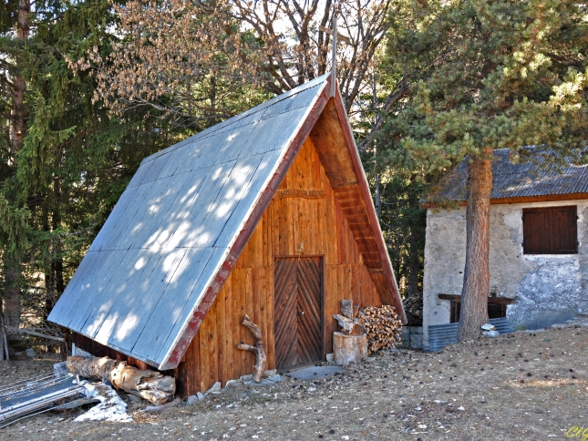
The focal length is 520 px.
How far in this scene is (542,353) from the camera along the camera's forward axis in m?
8.71

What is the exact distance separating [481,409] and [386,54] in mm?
9744

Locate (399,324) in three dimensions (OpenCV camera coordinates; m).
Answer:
(2.15, 2.13, 10.65)

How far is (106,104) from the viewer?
14.3m

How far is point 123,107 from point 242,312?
9.37 metres

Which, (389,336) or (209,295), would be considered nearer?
(209,295)

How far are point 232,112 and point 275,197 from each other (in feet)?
28.1

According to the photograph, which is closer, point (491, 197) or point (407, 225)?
point (491, 197)

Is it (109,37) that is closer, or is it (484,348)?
(484,348)

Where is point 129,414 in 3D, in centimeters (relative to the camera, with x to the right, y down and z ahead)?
(-226, 267, 716)

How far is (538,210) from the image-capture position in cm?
1400

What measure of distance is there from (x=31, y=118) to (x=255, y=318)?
10.1m

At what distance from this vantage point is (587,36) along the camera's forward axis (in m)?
10.2

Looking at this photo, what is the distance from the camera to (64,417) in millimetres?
7504

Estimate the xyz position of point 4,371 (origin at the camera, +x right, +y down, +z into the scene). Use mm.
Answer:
(-7449, 3876, 13301)

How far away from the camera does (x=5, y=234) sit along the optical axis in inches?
505

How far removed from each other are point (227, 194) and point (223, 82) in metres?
10.3

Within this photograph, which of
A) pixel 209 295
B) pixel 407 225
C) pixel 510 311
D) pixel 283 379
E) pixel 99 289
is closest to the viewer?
pixel 209 295

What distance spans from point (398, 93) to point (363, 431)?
1244cm

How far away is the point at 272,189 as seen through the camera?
7.68 m

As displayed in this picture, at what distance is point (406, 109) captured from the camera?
13.1m

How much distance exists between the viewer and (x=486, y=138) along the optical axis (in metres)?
9.86

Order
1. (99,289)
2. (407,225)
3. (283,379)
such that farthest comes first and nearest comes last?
(407,225) → (99,289) → (283,379)
